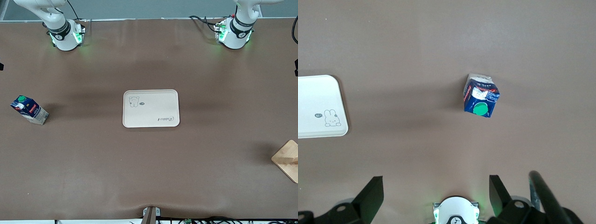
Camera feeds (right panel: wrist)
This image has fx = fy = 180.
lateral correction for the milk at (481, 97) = Right
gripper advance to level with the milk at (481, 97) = 25.4 centimeters
